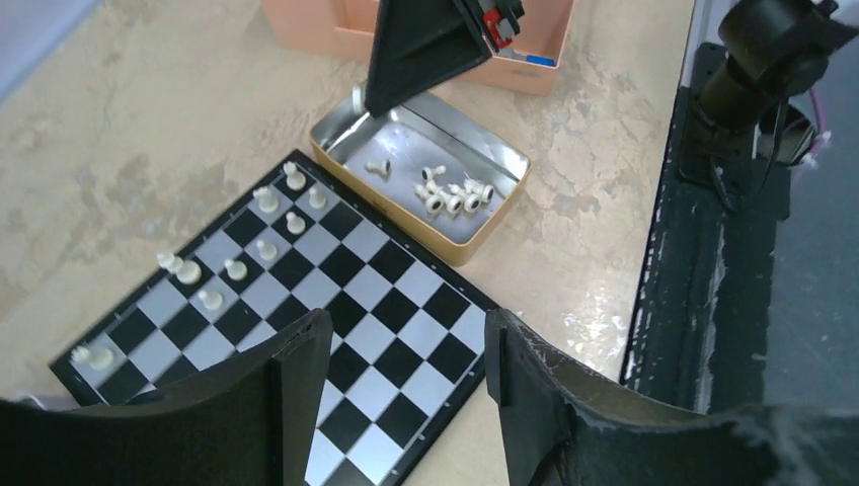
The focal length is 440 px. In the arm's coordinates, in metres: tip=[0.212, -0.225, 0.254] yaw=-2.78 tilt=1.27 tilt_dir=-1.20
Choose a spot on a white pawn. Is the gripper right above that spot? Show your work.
White pawn: at (296, 179)
Where the gripper would land: (428, 395)
Error right in the picture ≈ -0.129 m
Error up in the picture ≈ 0.195 m
Picture right, in the arm's axes = (cos(yaw), sin(yaw)) = (cos(-2.78), sin(-2.78)) = (-0.935, -0.354)
Picture up, in the arm's axes = (-sin(yaw), cos(yaw)) = (0.354, -0.935)
Move = error right × picture right + error up × picture up = -0.129 × (-0.935, -0.354) + 0.195 × (0.354, -0.935) = (0.190, -0.137) m
Goal = tip + move = (0.212, -0.225) + (0.190, -0.137) = (0.402, -0.362) m
Length of the move = √(0.190² + (-0.137)²) = 0.234 m
Lined up (within 0.02 m)? 0.234 ≥ 0.02, so no
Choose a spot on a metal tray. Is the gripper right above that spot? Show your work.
Metal tray: at (424, 136)
Where the gripper would land: (428, 395)
Error right in the picture ≈ -0.007 m
Error up in the picture ≈ 0.260 m
Picture right, in the arm's axes = (cos(yaw), sin(yaw)) = (cos(-2.78), sin(-2.78)) = (-0.935, -0.354)
Picture up, in the arm's axes = (-sin(yaw), cos(yaw)) = (0.354, -0.935)
Move = error right × picture right + error up × picture up = -0.007 × (-0.935, -0.354) + 0.260 × (0.354, -0.935) = (0.099, -0.241) m
Goal = tip + move = (0.212, -0.225) + (0.099, -0.241) = (0.311, -0.466) m
Length of the move = √(0.099² + (-0.241)²) = 0.261 m
Lined up (within 0.02 m)? 0.261 ≥ 0.02, so no
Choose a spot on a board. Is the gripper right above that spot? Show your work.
Board: at (349, 268)
Where the gripper would land: (428, 395)
Error right in the picture ≈ -0.072 m
Error up in the picture ≈ 0.107 m
Picture right, in the arm's axes = (cos(yaw), sin(yaw)) = (cos(-2.78), sin(-2.78)) = (-0.935, -0.354)
Picture up, in the arm's axes = (-sin(yaw), cos(yaw)) = (0.354, -0.935)
Move = error right × picture right + error up × picture up = -0.072 × (-0.935, -0.354) + 0.107 × (0.354, -0.935) = (0.105, -0.075) m
Goal = tip + move = (0.212, -0.225) + (0.105, -0.075) = (0.317, -0.300) m
Length of the move = √(0.105² + (-0.075)²) = 0.129 m
Lined up (within 0.02 m)? 0.129 ≥ 0.02, so no
